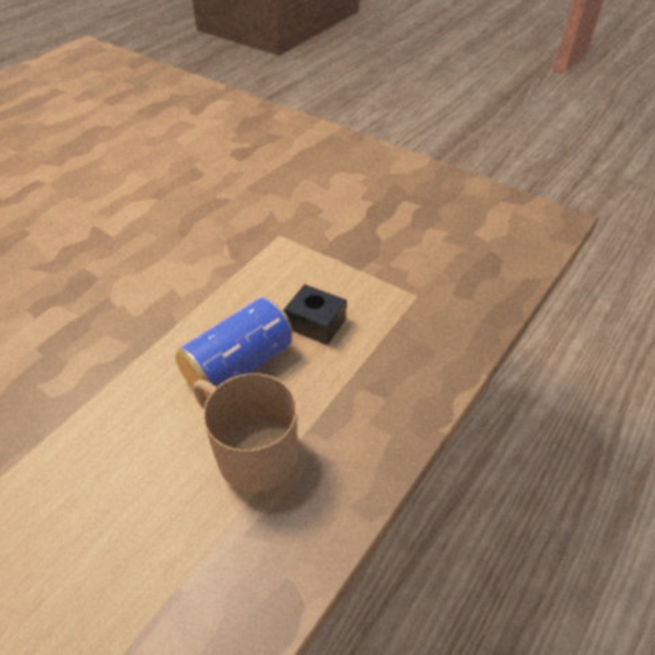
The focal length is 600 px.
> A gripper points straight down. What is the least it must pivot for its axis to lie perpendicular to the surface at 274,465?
around 88 deg
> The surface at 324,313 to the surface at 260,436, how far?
around 169 mm
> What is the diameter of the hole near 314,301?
around 25 mm
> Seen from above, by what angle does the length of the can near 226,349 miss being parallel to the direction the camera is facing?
around 46 deg
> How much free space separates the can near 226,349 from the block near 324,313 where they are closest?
around 17 mm
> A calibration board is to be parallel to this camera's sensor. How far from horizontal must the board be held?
around 43 deg
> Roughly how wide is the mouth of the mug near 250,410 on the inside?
around 85 mm
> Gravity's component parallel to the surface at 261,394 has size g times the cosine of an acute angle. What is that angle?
around 1 deg
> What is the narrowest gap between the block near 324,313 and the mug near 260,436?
around 124 mm
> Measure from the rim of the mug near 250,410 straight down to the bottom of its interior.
around 73 mm
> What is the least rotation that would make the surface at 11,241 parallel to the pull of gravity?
around 90 deg
